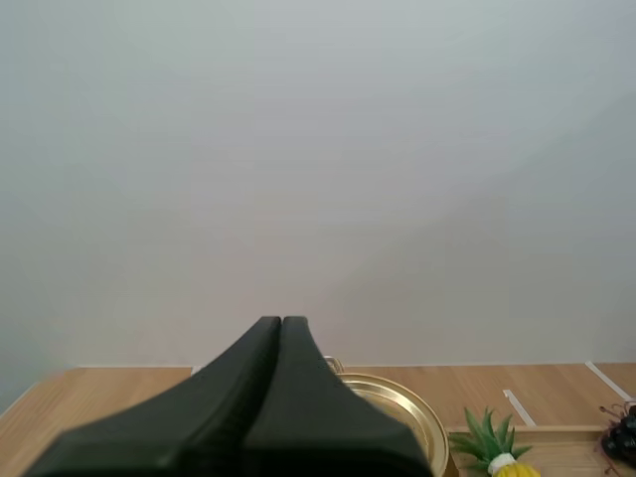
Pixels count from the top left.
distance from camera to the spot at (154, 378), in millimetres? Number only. 555
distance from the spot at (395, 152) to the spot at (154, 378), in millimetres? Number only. 461
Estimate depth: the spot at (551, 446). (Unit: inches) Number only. 17.4
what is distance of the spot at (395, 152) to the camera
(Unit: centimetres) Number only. 48.7
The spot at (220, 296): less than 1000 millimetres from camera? Yes.
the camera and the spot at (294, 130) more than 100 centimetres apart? No.
